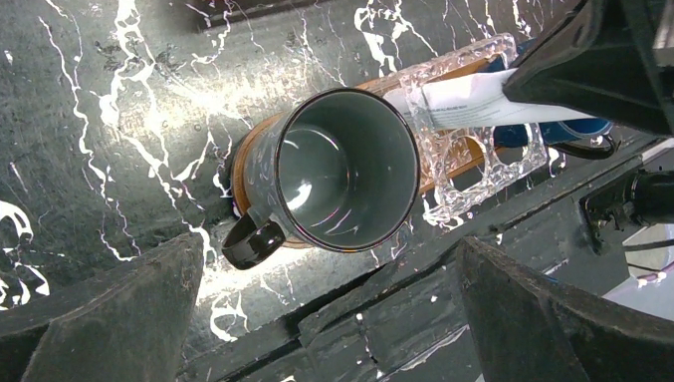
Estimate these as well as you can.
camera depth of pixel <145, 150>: 29.7 centimetres
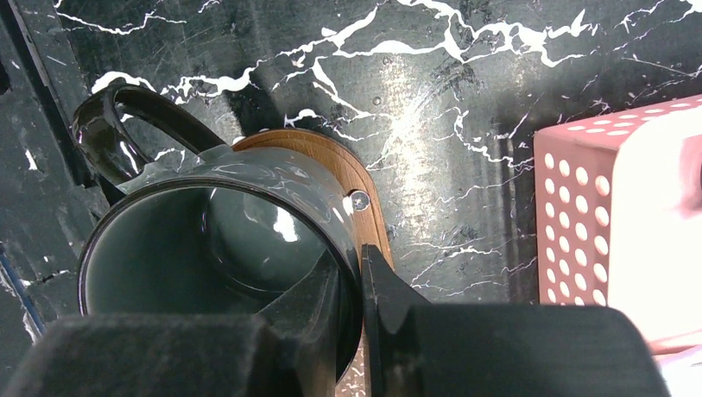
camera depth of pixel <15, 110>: 21.2 centimetres
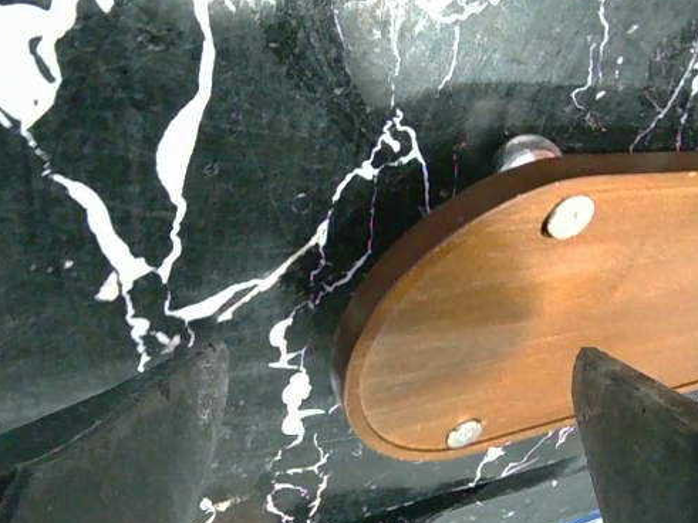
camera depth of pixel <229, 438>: 18.5 centimetres
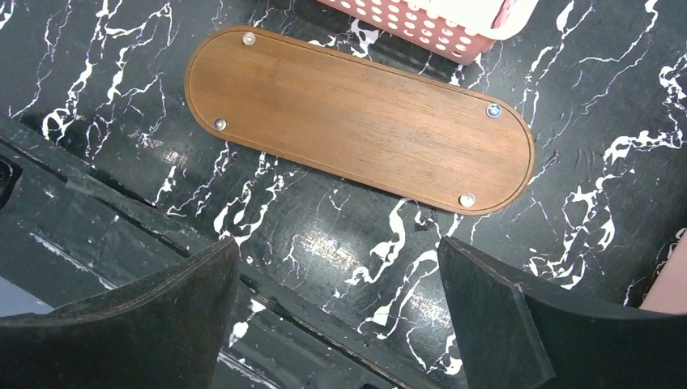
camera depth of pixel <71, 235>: 35.6 centimetres
